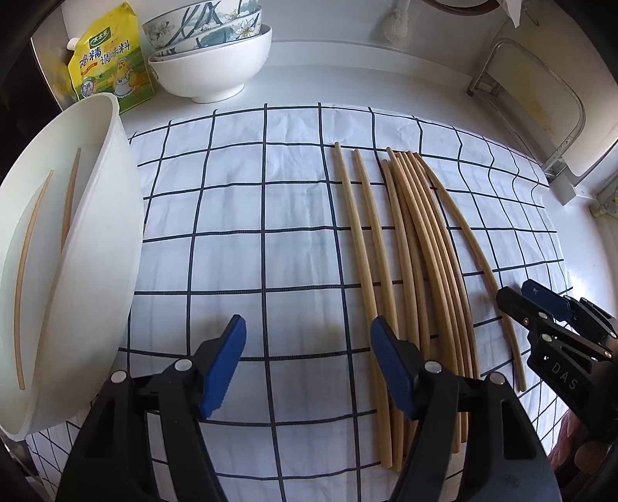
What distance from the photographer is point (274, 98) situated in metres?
0.216

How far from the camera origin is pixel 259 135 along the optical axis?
0.173 metres

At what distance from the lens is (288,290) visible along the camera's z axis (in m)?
0.137

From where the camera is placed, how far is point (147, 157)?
6.54 inches

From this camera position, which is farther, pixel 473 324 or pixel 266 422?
pixel 473 324

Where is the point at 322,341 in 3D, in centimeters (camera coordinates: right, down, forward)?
(0.8, 4.6, 12.8)

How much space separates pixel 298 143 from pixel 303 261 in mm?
101

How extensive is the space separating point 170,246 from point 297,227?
0.088m

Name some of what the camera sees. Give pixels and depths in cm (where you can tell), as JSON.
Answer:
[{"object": "yellow seasoning pouch", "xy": [112, 66]}, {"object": "dark grid", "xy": [251, 232], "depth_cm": 14.9}, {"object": "white plastic tub", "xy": [101, 247]}]

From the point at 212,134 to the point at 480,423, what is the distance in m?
0.247

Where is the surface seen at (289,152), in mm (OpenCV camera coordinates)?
(-15, -84, 174)

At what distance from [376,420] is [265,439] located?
6.5 cm

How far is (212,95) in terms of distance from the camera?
0.196m

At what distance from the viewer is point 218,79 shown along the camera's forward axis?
165 millimetres

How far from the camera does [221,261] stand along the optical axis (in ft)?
0.461

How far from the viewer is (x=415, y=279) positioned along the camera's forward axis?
143mm

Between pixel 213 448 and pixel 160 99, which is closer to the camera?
pixel 213 448

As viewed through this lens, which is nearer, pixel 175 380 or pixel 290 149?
pixel 175 380
